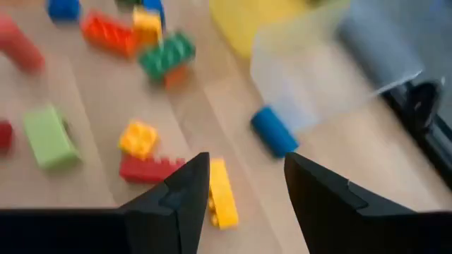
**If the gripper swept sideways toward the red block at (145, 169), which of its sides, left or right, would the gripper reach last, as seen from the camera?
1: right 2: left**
2

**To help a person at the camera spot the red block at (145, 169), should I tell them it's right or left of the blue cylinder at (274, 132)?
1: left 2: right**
1

